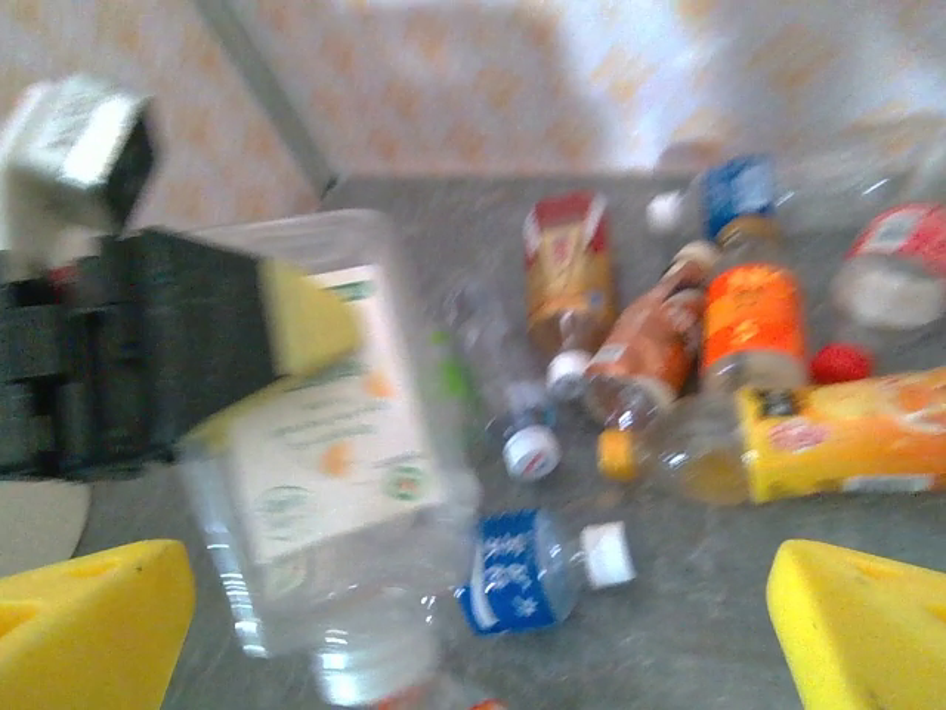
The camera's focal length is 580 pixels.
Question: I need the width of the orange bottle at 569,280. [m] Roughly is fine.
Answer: 0.06 m

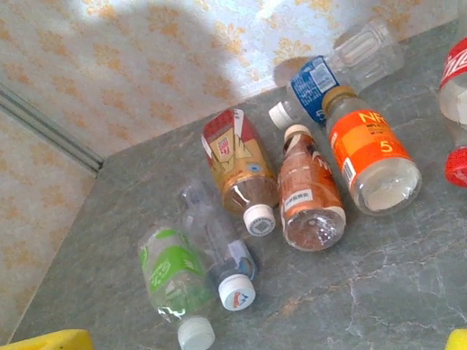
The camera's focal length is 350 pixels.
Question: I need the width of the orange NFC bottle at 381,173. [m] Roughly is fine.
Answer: 0.05 m

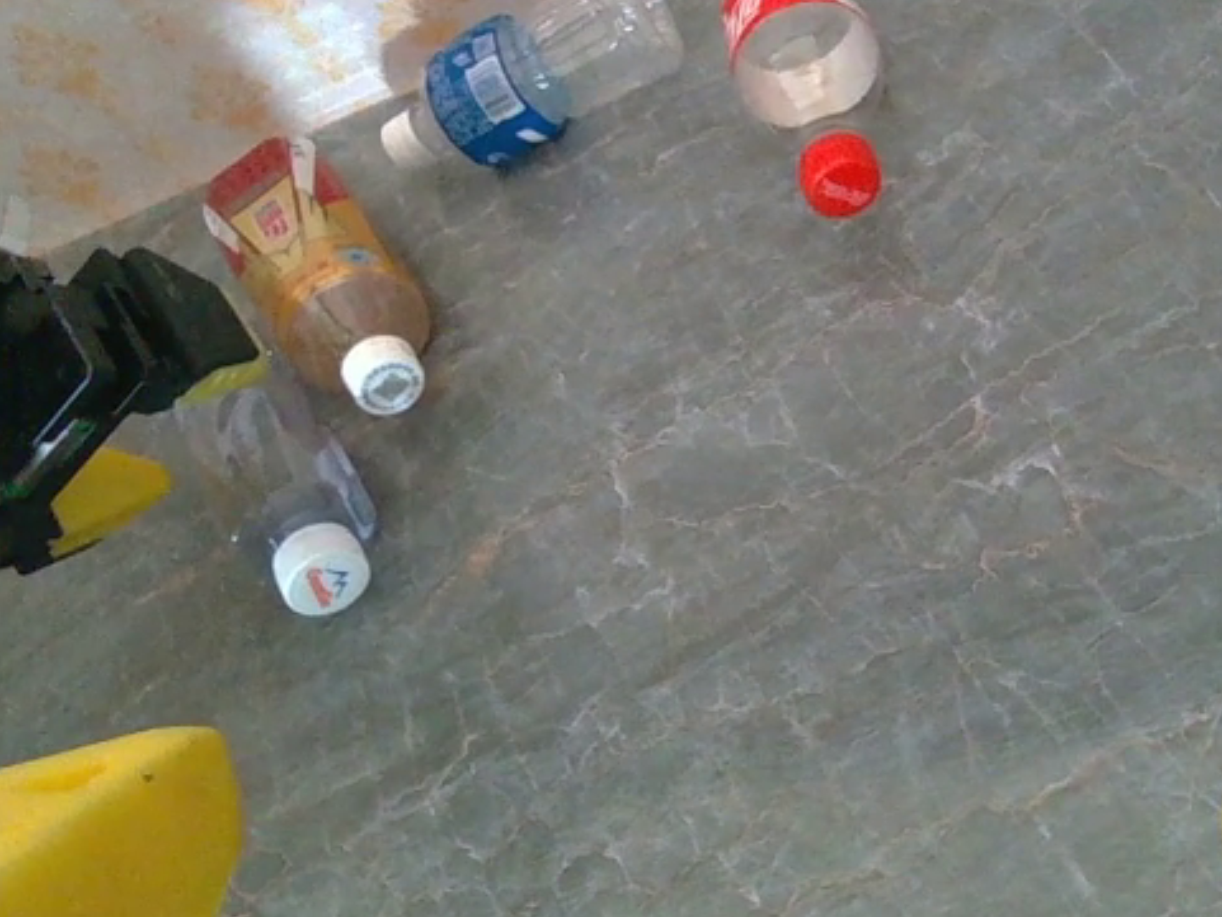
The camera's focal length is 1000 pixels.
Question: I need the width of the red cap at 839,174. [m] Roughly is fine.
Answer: 0.03 m

